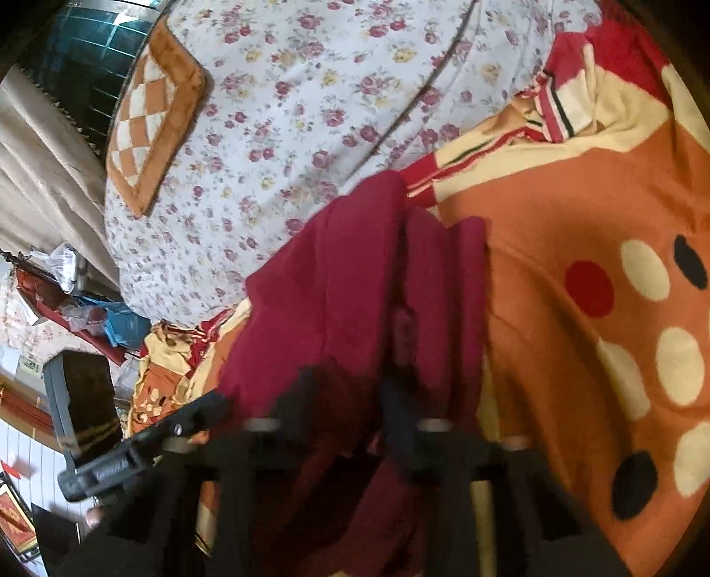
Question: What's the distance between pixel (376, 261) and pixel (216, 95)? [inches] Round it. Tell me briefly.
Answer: The direct distance between pixel (376, 261) and pixel (216, 95) works out to 16 in.

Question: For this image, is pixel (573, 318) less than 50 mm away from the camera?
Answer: No.

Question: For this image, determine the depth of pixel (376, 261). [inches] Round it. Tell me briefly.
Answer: The distance from the camera to pixel (376, 261) is 6 in.

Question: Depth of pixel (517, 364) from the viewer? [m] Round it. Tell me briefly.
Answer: The range from the camera to pixel (517, 364) is 0.11 m.

